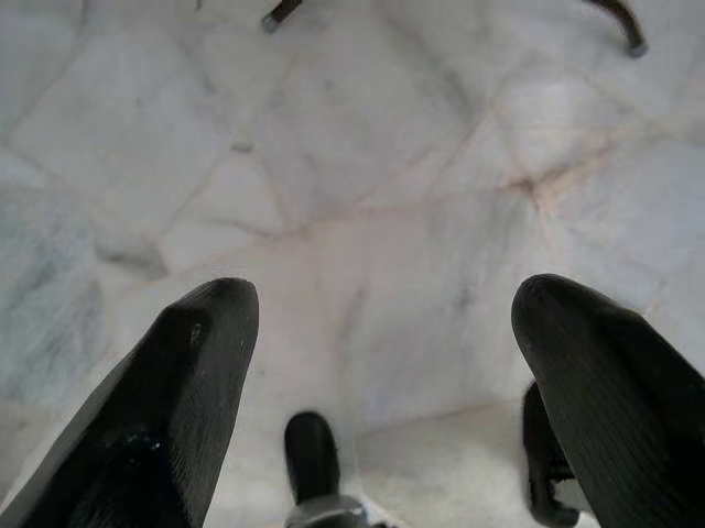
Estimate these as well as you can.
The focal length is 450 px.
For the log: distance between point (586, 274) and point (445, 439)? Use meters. Roughly 0.335 m.
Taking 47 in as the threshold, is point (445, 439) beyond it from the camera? No
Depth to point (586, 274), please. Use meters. Point (586, 274) sits about 0.695 m away.
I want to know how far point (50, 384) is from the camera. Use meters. About 0.660 m from the camera.
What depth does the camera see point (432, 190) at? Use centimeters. The depth is 71.8 cm.
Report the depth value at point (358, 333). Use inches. Somewhere near 26.5 in.
